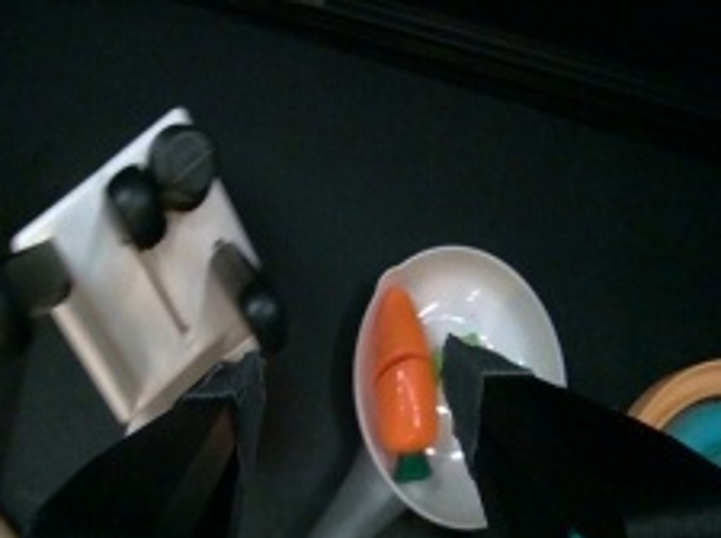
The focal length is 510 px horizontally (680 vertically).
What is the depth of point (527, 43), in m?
0.32
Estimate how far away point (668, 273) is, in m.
0.30
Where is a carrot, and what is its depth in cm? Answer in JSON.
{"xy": [402, 360], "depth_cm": 25.8}
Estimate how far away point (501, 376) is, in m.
0.12
